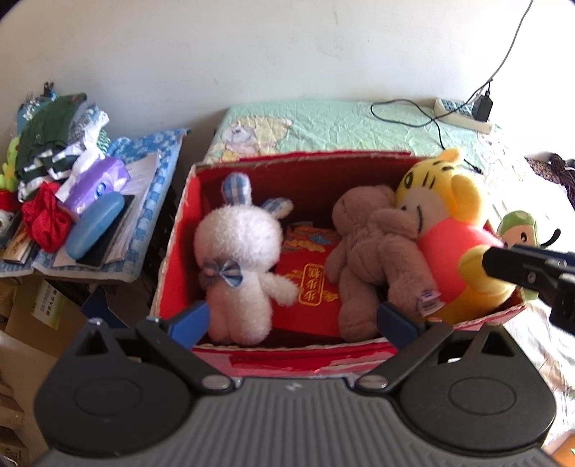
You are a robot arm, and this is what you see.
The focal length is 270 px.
whats closer to the camera the point at x=491, y=208 or the point at x=159, y=314
a: the point at x=491, y=208
b: the point at x=159, y=314
b: the point at x=159, y=314
Depth to the point at x=239, y=291, please.
a: 132.5 cm
b: 21.1 cm
c: 38.9 cm
d: 71.8 cm
b: 21.1 cm
Distance, the point at x=344, y=35 to the point at x=491, y=208?
a: 196.0 cm
b: 24.2 cm
c: 97.6 cm
d: 48.6 cm
d: 48.6 cm
How far does the point at x=239, y=291 sit from the point at x=278, y=60?
a: 27.6 cm
b: 56.9 cm
b: 56.9 cm
